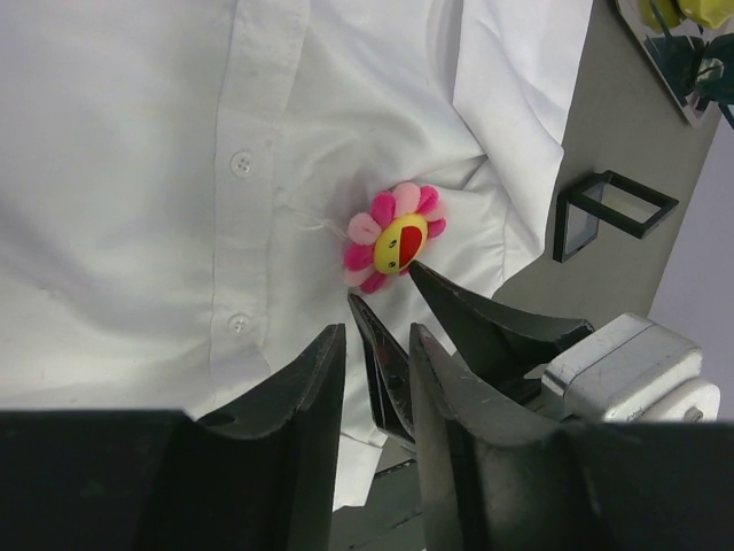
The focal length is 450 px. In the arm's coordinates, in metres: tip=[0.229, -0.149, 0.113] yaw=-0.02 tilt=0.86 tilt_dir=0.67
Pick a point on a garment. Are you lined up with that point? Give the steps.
Garment: pixel (181, 137)
Spot straight below the gripper: (249, 265)
Error right in the picture ≈ -0.021 m
Error up in the picture ≈ 0.060 m
Picture right, in the arm's axes = (cos(yaw), sin(yaw)) = (cos(-0.02), sin(-0.02)) = (1.000, -0.020)
Picture up, in the arm's axes = (-sin(yaw), cos(yaw)) = (0.020, 1.000)
Move = error right × picture right + error up × picture up = -0.021 × (1.000, -0.020) + 0.060 × (0.020, 1.000) = (-0.020, 0.060) m
Target = tip + move = (0.229, -0.149) + (-0.020, 0.060) = (0.209, -0.089) m
Length of the move = √((-0.020)² + 0.060²) = 0.063 m
Lined up (within 0.02 m)? 0.063 ≥ 0.02, so no
